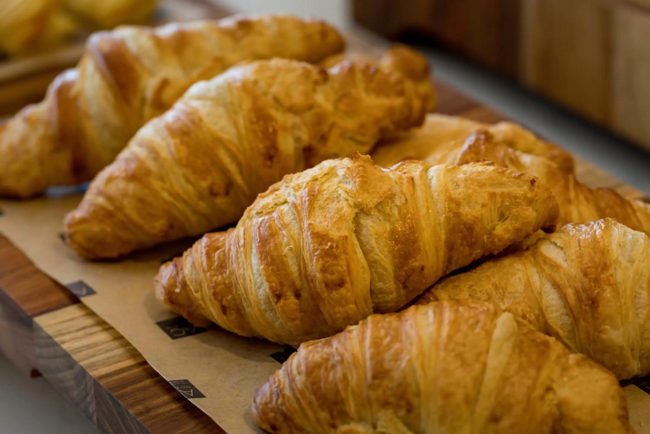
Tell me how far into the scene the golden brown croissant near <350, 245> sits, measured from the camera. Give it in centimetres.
Looks like 41.5 cm.

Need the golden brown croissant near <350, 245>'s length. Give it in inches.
It comes to about 5.3 in.

